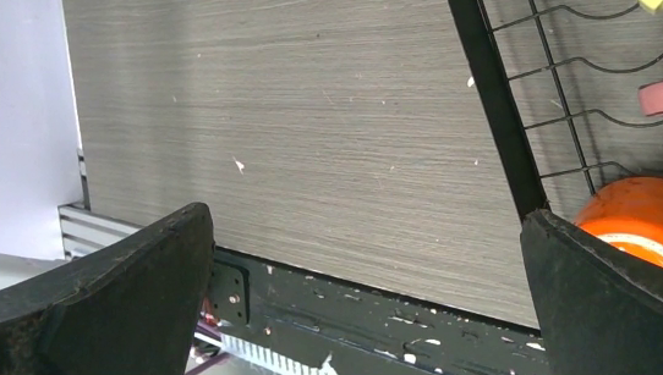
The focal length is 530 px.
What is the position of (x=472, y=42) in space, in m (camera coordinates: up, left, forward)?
(0.092, -0.089, 0.322)

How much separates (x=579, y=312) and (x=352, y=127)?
37.6cm

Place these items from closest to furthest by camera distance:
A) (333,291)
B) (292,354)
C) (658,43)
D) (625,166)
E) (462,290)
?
1. (658,43)
2. (625,166)
3. (462,290)
4. (333,291)
5. (292,354)

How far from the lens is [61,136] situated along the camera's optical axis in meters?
0.830

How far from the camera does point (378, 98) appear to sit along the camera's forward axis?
0.447 m

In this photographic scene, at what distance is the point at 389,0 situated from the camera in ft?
1.377

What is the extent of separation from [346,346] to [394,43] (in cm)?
29.7

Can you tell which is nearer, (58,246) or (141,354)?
(141,354)

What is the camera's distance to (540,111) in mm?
364

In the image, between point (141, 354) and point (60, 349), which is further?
point (141, 354)

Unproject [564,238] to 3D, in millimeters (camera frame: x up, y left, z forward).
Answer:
(-11, -52, 114)

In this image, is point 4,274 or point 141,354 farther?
point 4,274

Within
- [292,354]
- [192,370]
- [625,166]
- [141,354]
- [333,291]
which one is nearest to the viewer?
[141,354]

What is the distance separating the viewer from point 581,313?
105mm

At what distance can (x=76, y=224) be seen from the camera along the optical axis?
2.704 ft

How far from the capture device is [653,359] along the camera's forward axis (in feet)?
0.254

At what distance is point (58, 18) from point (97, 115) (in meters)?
0.161

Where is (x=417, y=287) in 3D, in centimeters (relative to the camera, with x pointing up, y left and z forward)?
(-8.8, -7.7, 46.8)

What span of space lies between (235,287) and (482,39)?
0.405 m

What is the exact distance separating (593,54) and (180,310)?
0.316 metres

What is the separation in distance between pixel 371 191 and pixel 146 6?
13.95 inches

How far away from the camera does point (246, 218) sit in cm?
58.8

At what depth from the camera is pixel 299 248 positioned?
0.548 metres
